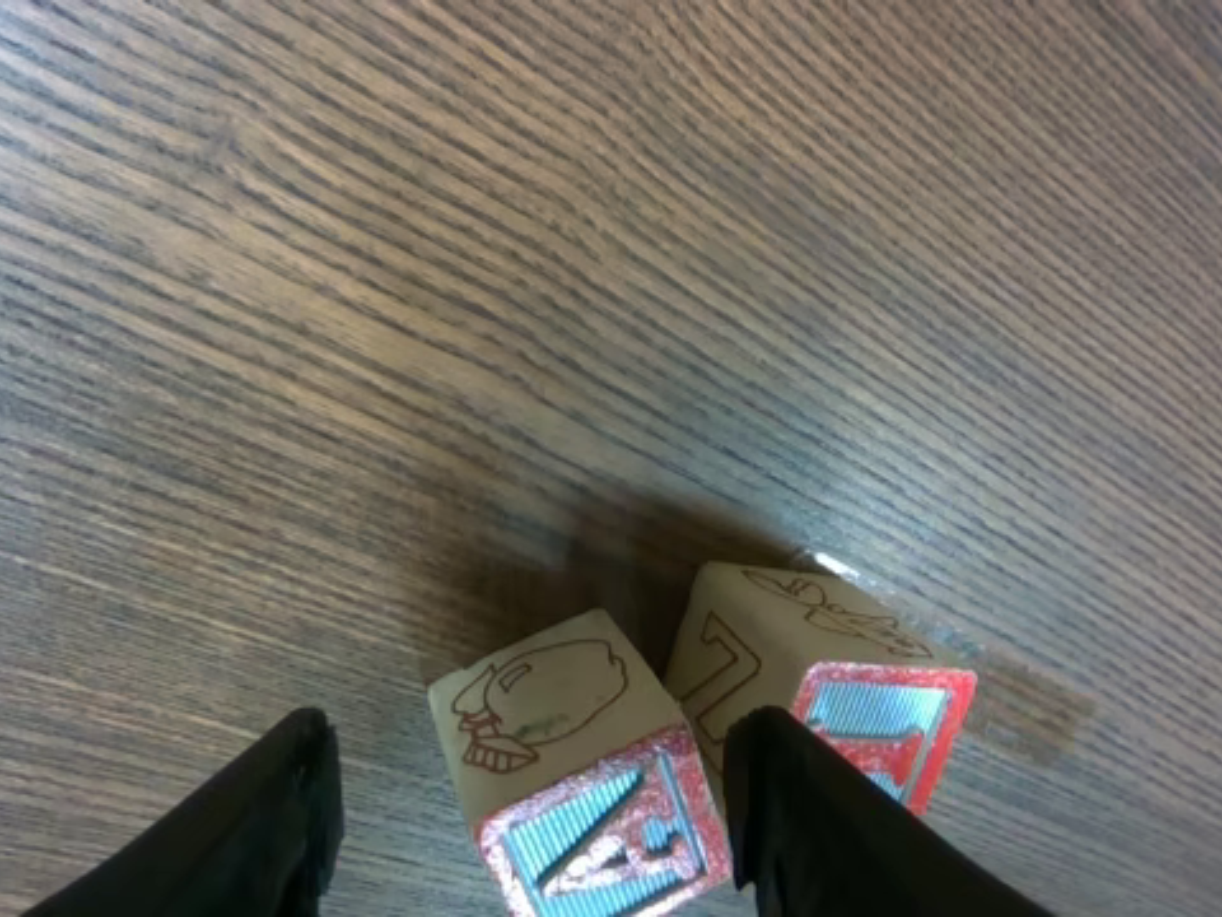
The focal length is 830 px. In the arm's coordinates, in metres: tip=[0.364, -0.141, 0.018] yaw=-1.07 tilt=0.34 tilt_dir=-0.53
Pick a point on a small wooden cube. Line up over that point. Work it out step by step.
Small wooden cube: pixel (571, 750)
Spot straight below the gripper: (488, 644)
Error right in the picture ≈ 0.006 m
Error up in the picture ≈ -0.003 m
Picture right, in the arm's axes = (cos(yaw), sin(yaw)) = (cos(-1.07), sin(-1.07)) = (0.480, -0.877)
Picture up, in the arm's axes = (-sin(yaw), cos(yaw)) = (0.877, 0.480)
Move = error right * picture right + error up * picture up = 0.006 * (0.480, -0.877) + (-0.003) * (0.877, 0.480) = (0.000, -0.007) m
New position = tip + move = (0.364, -0.141) + (0.000, -0.007) = (0.364, -0.148) m
Length of the move = sqrt(0.000^2 + (-0.007)^2) = 0.007 m
Lined up before moving (within 0.02 m)? 0.007 < 0.02, so yes
